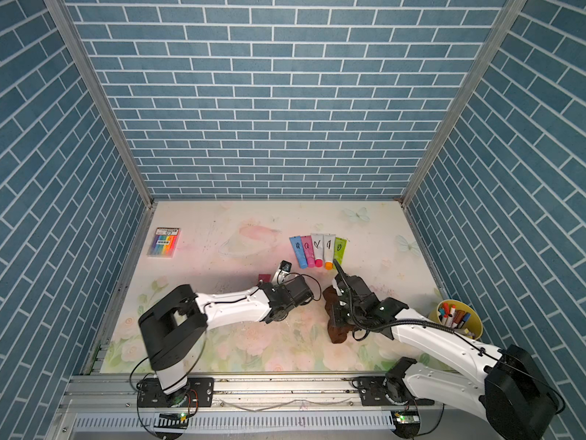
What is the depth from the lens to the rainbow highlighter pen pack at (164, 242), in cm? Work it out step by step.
Edge pixels: (160, 257), (167, 227)
Real size ~ 12.5 cm
Size in pixels = sqrt((167 - 160)**2 + (257 - 227)**2) = 31 px
Focal length ~ 270 px
Distance = focal length * real size / size in pixels = 270 * 12.5 / 31 = 108.9 cm
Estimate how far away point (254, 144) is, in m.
1.051
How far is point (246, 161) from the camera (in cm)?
110.7
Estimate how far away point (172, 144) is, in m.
1.045
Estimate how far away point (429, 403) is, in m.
0.738
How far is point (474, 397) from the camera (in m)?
0.486
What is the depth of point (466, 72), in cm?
85.2
